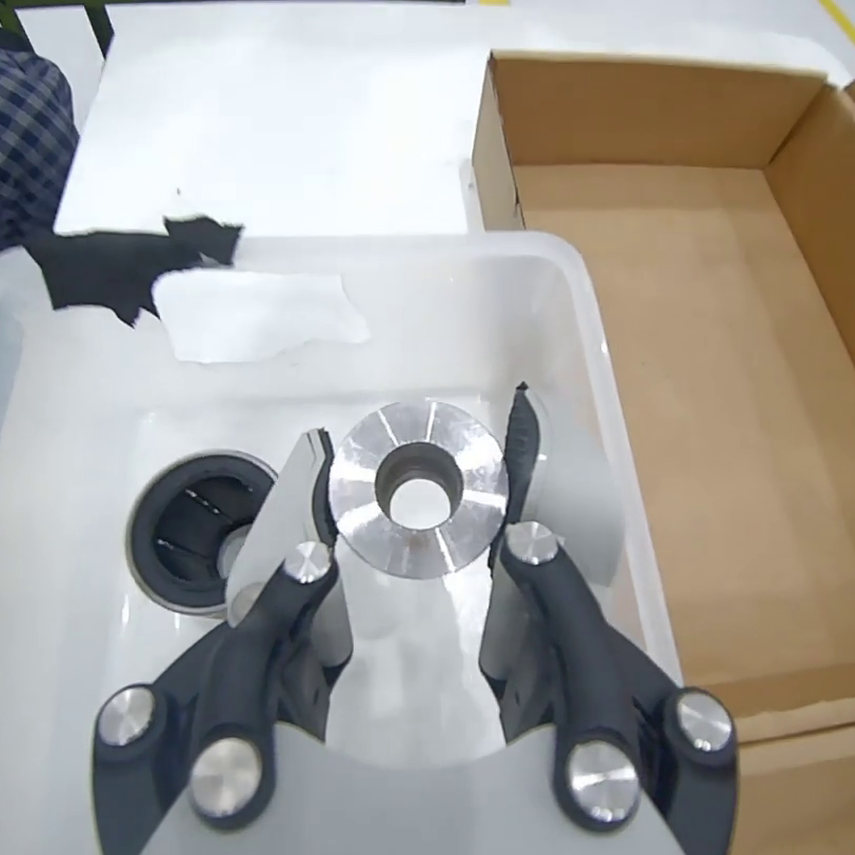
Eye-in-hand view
- Need the farther of the holed metal disc and the black bearing from the camera.
= black bearing
- What's the grasp width for the holed metal disc, in inches?
= 1.5
- Determine the distance from the holed metal disc at (x=468, y=456) to the black bearing at (x=187, y=529). Answer in inches.
= 4.8
